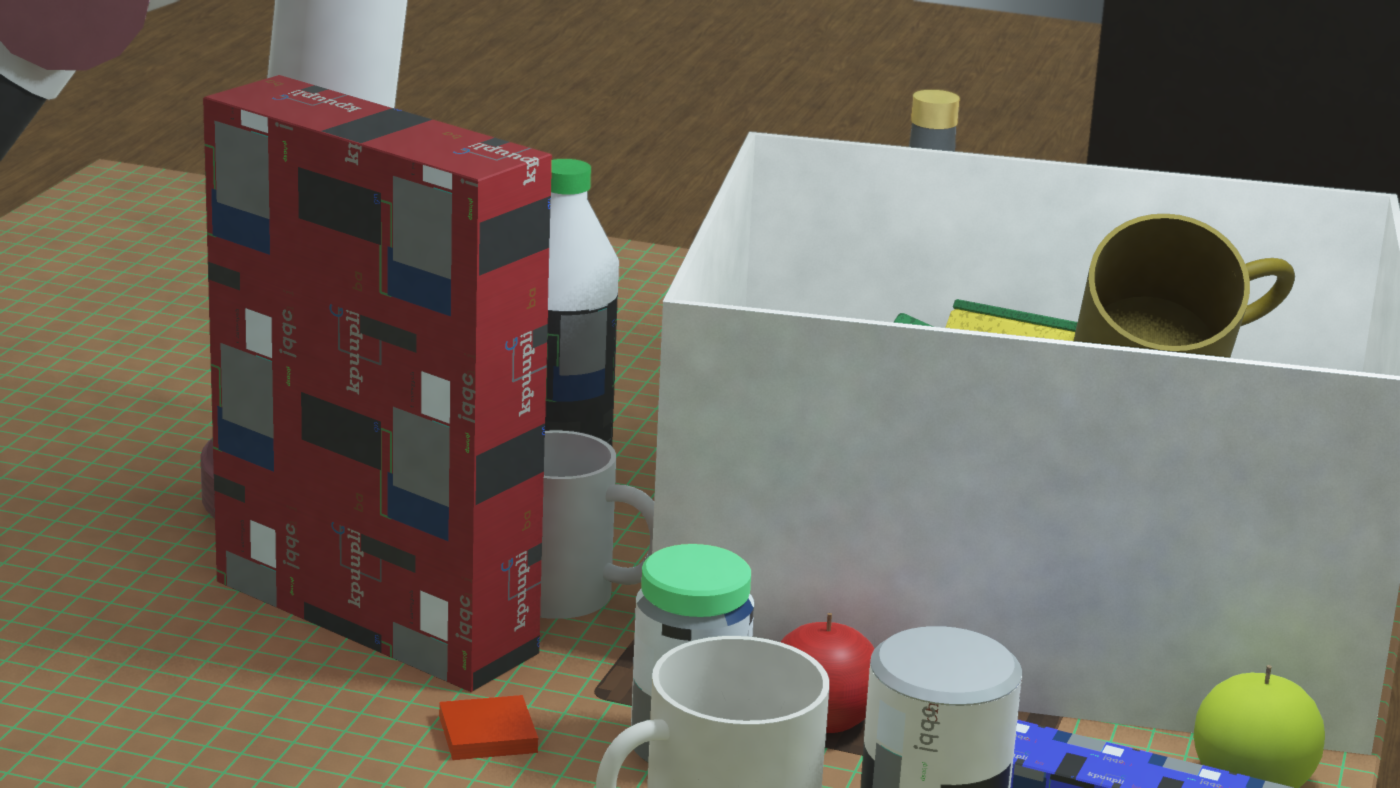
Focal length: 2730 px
So how far away from us is the tile at x=488, y=727 in this picture? I need it in meters. No need to be exact. 1.4
What's the depth of the box at x=379, y=373 in this frame? I need it in meters. No need to be exact. 1.5
Please verify whether the lens is less than 3.7 m from the spot at pixel x=335, y=422. Write 1 for yes and 0 for no. 1
I'm trying to figure out how much farther back the spot at pixel x=202, y=290 is than the spot at pixel x=947, y=689. Any idea? I need it in meters. No need to be exact. 0.7
